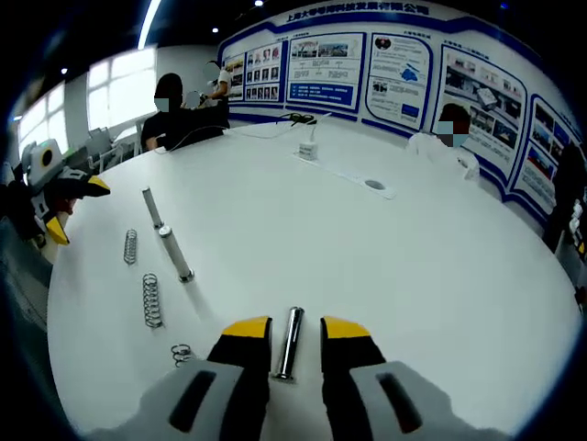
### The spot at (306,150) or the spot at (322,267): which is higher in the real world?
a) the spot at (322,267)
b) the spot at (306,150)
b

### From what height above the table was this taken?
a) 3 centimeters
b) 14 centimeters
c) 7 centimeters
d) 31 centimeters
b

